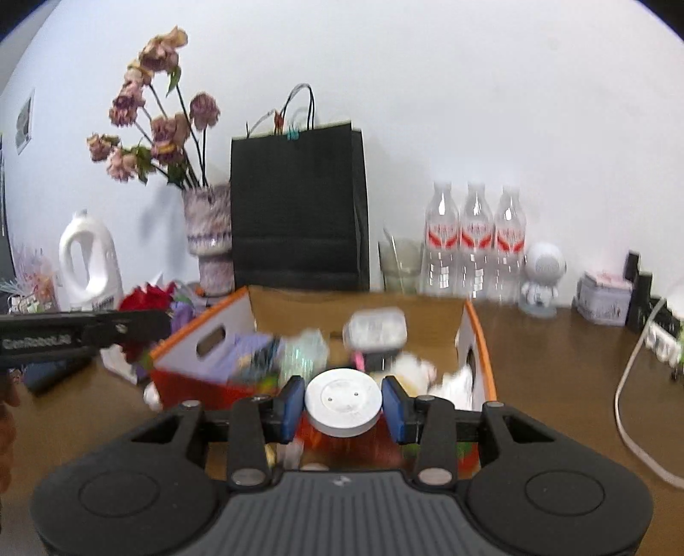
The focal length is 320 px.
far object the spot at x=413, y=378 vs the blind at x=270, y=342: not in view
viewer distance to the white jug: 427 mm
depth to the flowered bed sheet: can't see any flowered bed sheet
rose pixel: x=148, y=299
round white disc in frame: yes
